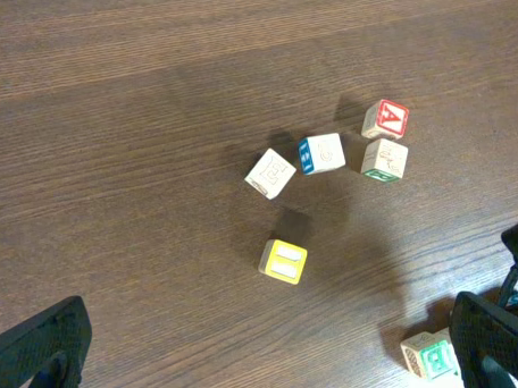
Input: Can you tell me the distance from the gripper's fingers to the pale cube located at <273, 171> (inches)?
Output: The Euclidean distance from the gripper fingertips to the pale cube located at <273, 171> is 8.9 inches.
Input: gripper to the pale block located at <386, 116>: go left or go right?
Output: The side of the gripper that the pale block located at <386, 116> is on is the right.
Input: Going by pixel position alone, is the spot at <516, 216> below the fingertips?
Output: No.
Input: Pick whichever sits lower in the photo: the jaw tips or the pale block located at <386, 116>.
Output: The jaw tips are lower in the photo.
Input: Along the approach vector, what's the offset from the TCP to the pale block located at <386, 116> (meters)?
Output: Only counting the approach direction, the pale block located at <386, 116> is forward of the fingertip plane by 0.273 meters.
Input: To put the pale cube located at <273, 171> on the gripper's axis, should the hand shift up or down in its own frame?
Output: To aim directly at the pale cube located at <273, 171>, the end effector must shift, in its own frame, down.
